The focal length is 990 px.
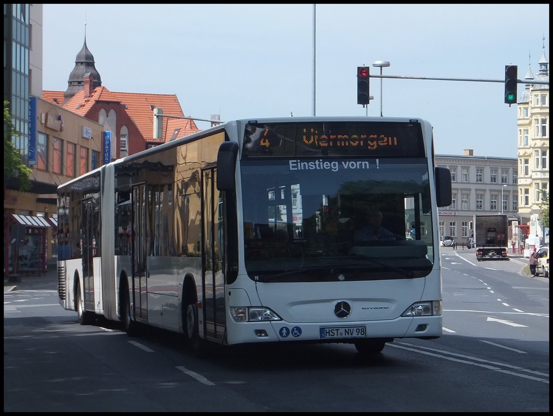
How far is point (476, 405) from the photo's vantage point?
859 centimetres

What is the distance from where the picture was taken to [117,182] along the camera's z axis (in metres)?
17.4

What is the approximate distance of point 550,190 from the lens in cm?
689

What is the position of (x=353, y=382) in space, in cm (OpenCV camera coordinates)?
(80, 181, 1022)

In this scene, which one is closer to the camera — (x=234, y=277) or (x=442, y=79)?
(x=234, y=277)

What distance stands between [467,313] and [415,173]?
1507 cm

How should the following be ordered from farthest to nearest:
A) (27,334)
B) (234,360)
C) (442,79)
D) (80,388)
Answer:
(442,79), (27,334), (234,360), (80,388)

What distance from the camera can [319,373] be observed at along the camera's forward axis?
1112cm

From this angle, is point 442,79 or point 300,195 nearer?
point 300,195

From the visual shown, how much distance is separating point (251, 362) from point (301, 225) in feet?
7.58

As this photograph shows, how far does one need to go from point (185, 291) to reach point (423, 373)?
3.61 meters

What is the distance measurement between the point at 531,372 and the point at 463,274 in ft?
158

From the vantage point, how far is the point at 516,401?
29.3 ft

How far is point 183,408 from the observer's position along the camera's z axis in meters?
8.52

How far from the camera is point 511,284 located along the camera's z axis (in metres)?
48.2

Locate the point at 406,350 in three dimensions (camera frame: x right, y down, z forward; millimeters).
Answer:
(1848, 2025, 14039)

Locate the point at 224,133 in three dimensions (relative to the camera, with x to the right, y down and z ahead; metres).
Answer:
(-0.61, -0.87, 11.53)

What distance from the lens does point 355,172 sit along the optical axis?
11352 millimetres

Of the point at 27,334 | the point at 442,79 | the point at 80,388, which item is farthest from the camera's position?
the point at 442,79

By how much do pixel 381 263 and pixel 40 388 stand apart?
396 centimetres

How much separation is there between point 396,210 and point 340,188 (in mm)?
699

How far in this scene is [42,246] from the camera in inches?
1939

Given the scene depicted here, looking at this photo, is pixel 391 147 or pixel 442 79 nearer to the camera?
pixel 391 147
